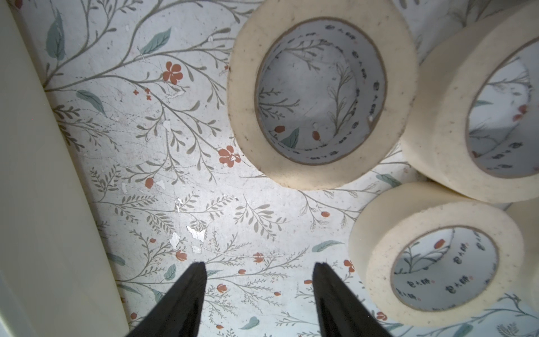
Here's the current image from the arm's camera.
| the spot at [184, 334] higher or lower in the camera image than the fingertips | lower |
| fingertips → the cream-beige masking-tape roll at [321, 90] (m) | 0.129 |
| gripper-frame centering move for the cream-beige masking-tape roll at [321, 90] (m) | right: 0.046 / up: 0.070 |
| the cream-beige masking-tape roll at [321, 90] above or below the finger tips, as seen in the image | above |
